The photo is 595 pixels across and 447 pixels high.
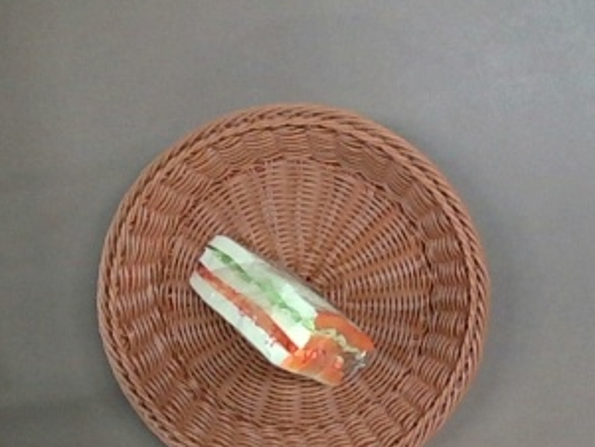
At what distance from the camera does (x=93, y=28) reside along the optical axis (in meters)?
0.624

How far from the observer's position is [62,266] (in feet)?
2.087

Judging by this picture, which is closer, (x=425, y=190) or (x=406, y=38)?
(x=425, y=190)

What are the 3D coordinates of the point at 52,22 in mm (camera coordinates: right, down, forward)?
(-191, -154, 625)

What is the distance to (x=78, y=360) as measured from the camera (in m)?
0.640

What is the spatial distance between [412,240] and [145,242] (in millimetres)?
208

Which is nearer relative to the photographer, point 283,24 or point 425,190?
point 425,190

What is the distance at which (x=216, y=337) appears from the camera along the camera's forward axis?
0.621 metres

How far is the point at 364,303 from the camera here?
611mm

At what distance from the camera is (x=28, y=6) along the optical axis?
24.62 inches

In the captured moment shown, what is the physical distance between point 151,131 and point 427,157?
221mm

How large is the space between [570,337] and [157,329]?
1.109 ft

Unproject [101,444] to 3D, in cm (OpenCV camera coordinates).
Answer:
(-16.8, 18.9, 64.4)

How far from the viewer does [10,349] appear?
64.2cm

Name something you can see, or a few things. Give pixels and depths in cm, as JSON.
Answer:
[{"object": "basket", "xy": [170, 410], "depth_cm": 59.2}, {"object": "sandwich", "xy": [277, 313], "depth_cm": 51.5}]

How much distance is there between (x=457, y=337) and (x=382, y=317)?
6.4 centimetres

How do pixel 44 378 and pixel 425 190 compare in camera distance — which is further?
pixel 44 378

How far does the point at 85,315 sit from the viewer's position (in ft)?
2.091
